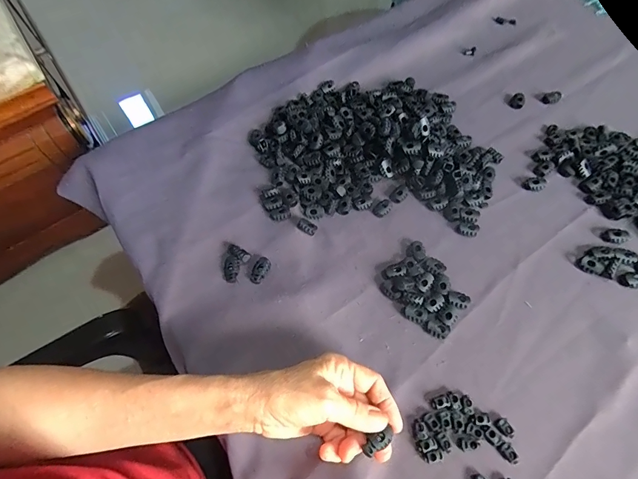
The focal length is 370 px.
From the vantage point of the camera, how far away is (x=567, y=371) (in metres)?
0.342

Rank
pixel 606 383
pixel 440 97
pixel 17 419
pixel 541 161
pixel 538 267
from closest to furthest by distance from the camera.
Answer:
1. pixel 17 419
2. pixel 606 383
3. pixel 538 267
4. pixel 541 161
5. pixel 440 97

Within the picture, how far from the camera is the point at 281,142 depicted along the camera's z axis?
468 mm

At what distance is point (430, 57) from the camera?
0.562 metres

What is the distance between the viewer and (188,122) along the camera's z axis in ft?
1.669

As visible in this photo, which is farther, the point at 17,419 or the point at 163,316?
the point at 163,316

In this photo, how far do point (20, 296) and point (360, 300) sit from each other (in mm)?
1124

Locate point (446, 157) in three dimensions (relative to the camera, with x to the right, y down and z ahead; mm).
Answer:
(149, -96, 437)

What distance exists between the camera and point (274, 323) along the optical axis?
0.362 meters

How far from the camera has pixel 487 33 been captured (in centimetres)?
59.2

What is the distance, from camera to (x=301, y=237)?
417 millimetres

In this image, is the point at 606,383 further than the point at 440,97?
No

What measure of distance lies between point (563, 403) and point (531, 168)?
271mm

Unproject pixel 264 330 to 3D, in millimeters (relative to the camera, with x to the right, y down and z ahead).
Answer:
(-53, 87, 360)

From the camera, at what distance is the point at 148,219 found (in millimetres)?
441

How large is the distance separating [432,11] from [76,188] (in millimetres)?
624

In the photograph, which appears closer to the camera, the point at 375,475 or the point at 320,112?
the point at 375,475

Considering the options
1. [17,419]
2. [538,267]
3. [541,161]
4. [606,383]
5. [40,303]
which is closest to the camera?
[17,419]

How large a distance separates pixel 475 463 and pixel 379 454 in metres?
0.087

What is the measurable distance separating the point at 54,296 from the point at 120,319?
874mm

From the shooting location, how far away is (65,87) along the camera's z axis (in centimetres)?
126.5

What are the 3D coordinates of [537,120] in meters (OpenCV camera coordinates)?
(0.293, -0.159, 0.501)

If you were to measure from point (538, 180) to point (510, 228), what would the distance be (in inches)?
3.11
